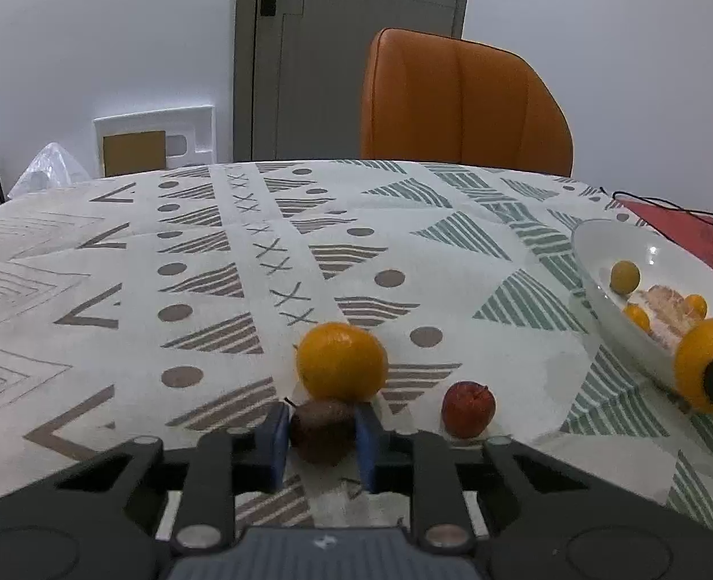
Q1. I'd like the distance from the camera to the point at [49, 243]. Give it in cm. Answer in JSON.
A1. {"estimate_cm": 25.6}

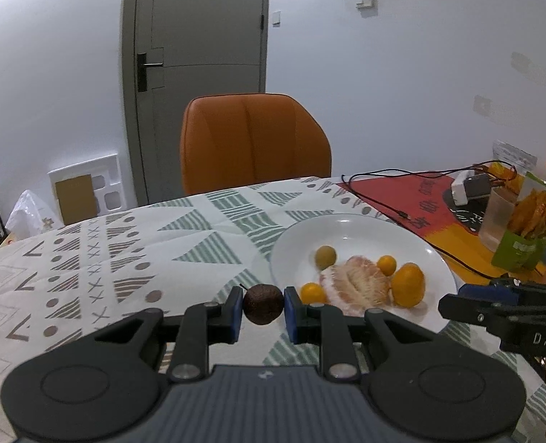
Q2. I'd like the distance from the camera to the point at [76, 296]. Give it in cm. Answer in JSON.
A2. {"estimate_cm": 23.0}

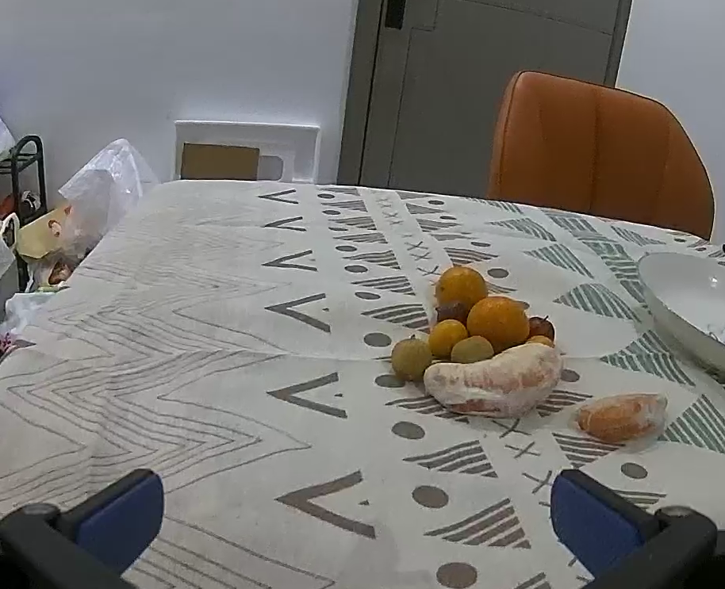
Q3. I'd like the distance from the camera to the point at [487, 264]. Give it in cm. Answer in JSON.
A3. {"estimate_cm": 51.3}

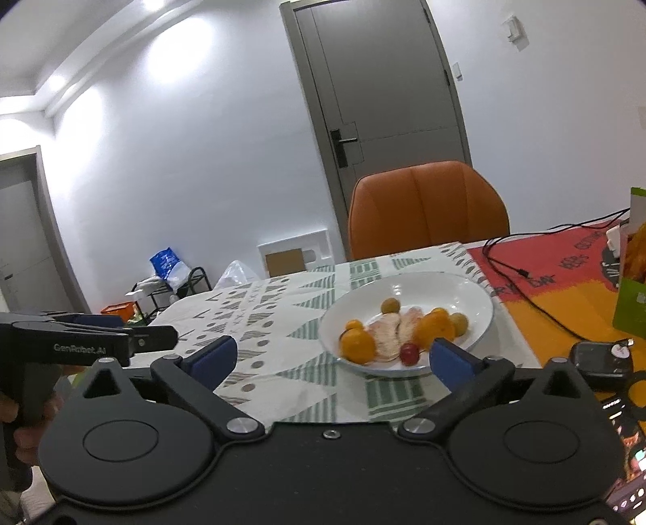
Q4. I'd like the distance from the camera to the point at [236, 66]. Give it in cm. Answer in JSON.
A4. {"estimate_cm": 153.3}

